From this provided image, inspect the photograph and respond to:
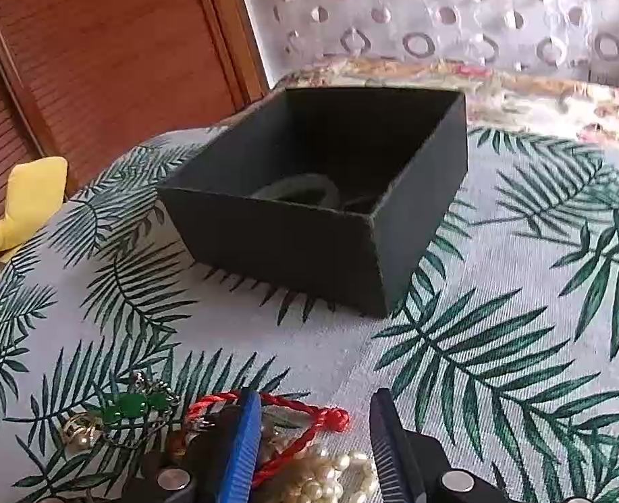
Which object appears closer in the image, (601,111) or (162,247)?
(162,247)

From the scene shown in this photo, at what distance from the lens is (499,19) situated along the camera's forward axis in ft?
5.124

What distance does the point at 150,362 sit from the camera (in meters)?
0.193

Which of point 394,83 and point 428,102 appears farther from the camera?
point 394,83

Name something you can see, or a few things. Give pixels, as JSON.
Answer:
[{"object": "pale green bangle", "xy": [298, 190]}, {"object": "black open box", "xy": [325, 208]}, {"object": "red cord", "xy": [298, 418]}, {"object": "green-stone chain", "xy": [129, 404]}]

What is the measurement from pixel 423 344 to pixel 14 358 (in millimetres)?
260

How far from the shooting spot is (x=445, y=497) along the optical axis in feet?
0.227

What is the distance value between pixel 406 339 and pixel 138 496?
0.416ft

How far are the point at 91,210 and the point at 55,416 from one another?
9.17 inches

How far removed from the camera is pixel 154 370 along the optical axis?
18.9 centimetres

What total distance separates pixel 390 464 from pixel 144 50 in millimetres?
1193

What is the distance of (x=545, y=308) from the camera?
0.159 m

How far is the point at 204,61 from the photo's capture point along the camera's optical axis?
3.953 ft

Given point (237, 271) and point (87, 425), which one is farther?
point (237, 271)

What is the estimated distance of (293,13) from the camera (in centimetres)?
198.4

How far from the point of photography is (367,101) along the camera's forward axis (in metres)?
0.248

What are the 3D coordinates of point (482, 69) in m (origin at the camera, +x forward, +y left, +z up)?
(1.209, -0.566, 0.622)

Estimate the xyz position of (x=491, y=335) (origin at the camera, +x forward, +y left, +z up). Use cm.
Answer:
(15.7, -7.5, -3.3)
